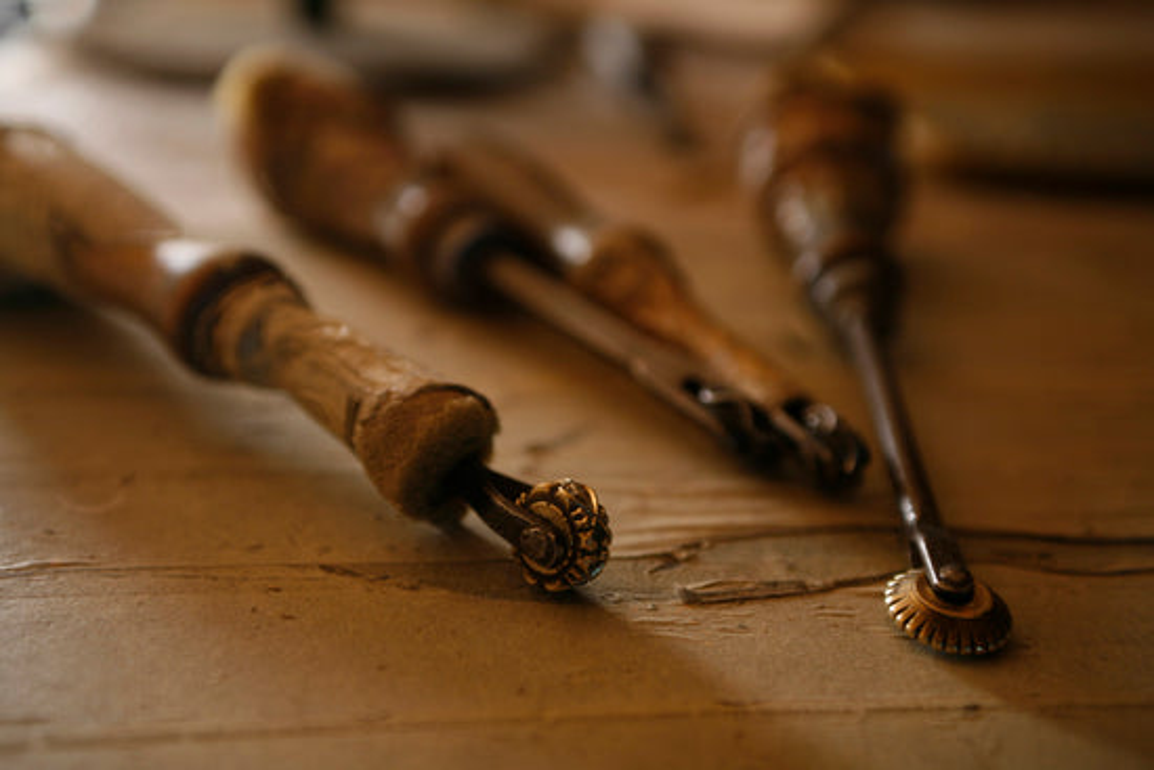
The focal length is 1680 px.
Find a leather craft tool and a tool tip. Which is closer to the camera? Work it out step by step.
Leather craft tool: at (521, 252), depth ≈ 31.0 cm
Tool tip: at (949, 615), depth ≈ 22.5 cm
Compare the depths: 22.5 < 31.0
Closer: tool tip
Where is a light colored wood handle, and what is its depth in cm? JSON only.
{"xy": [611, 265], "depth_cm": 29.0}
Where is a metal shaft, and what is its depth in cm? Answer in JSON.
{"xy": [905, 464], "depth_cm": 25.0}
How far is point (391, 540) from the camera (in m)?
0.241
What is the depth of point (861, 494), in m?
0.257
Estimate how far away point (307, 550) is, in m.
0.239
